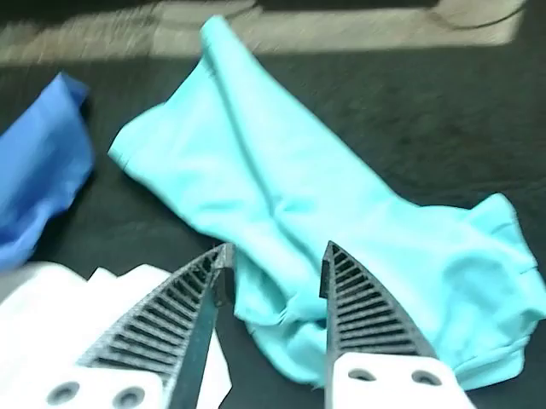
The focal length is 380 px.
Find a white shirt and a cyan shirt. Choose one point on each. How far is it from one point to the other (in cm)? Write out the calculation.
White shirt: at (68, 294), depth ≈ 27.8 cm
Cyan shirt: at (324, 213), depth ≈ 28.8 cm
Gap in the image plane ≈ 19.4 cm
Depth gap = 28.8 - 27.8 = 1.0 cm
Total distance = √(gap in the image plane² + depth gap²) = √(19.4² + 1.0²) = 19.4 cm
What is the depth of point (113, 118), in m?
0.347
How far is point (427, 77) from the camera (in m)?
0.351
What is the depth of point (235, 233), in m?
0.280
